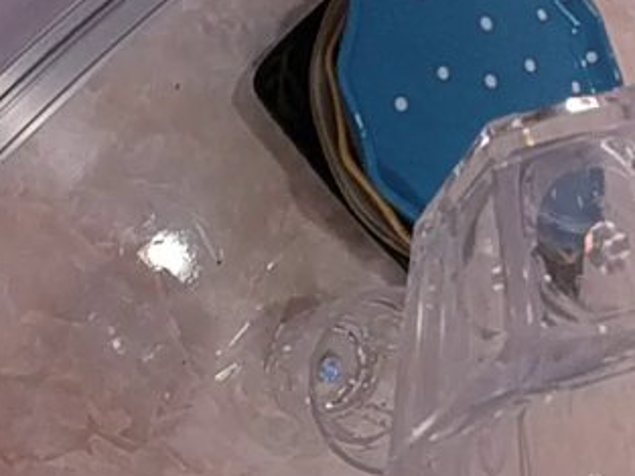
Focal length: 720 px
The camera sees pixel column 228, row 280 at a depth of 37.2 cm.
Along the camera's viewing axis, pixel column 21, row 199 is 33.6 cm out.
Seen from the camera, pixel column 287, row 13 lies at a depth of 39.5 cm.
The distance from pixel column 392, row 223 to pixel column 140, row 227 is 12.7 cm.
